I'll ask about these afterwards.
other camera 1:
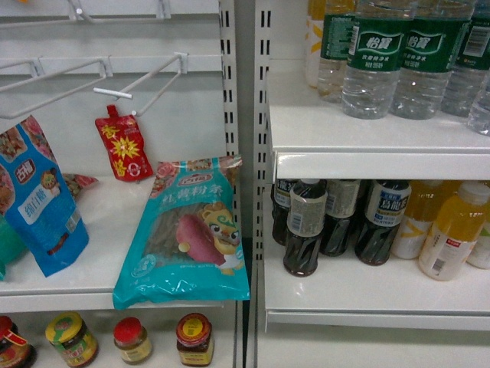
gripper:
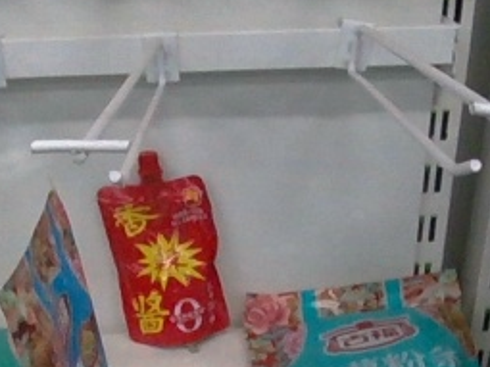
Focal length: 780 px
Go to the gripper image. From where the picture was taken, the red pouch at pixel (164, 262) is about 689 mm away.
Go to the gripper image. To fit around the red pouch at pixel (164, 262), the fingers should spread 96 mm.
